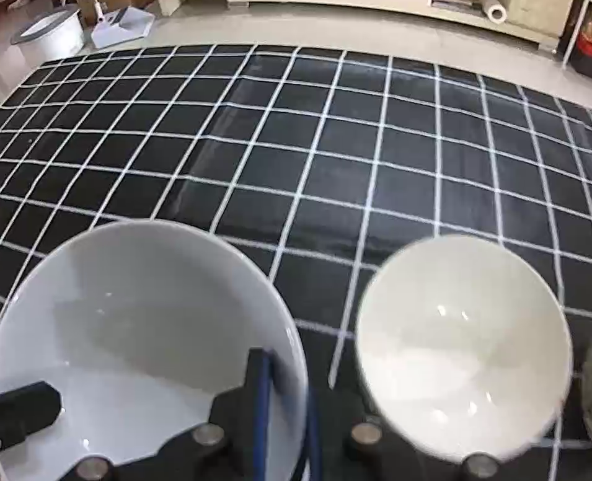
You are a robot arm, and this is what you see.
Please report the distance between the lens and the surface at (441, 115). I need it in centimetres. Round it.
32 centimetres.

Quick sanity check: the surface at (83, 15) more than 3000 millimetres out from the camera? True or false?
False.

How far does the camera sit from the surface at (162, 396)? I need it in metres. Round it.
0.13 metres.

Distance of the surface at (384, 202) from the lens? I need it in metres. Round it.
0.27 metres.

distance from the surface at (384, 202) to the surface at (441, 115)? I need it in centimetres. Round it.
12 centimetres.

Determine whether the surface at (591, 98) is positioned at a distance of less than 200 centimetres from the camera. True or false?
True.

